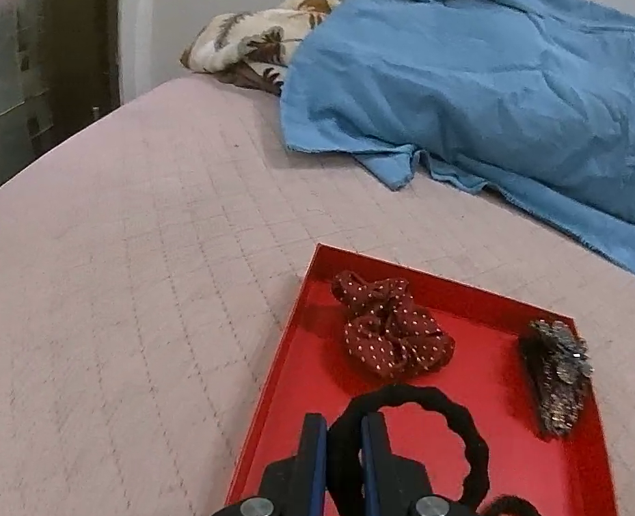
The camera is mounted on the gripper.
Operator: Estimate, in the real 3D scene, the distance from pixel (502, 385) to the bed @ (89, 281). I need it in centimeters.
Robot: 35 cm
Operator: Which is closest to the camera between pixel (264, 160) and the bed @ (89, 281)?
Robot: the bed @ (89, 281)
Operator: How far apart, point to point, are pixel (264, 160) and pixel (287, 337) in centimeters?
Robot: 31 cm
